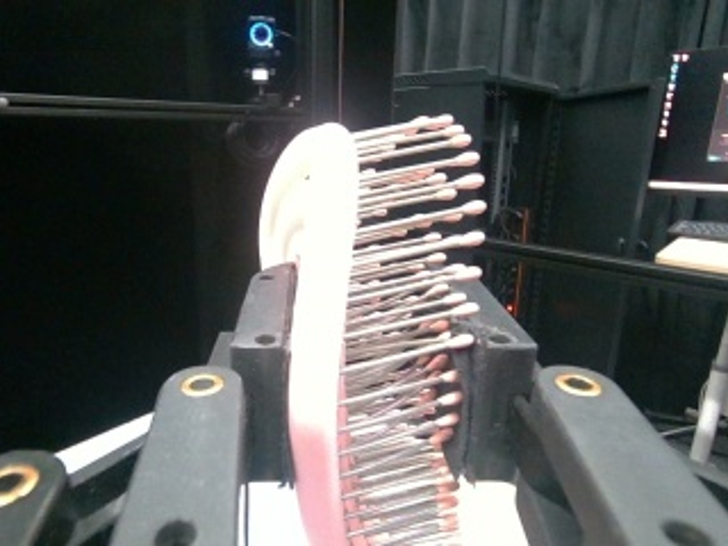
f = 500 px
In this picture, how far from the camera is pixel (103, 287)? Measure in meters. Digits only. 1.095
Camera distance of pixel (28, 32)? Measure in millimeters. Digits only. 869
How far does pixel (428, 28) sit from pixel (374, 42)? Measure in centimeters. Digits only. 89.1
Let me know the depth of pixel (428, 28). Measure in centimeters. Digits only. 203.4
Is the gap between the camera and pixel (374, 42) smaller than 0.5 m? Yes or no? no
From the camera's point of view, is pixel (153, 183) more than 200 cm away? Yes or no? no
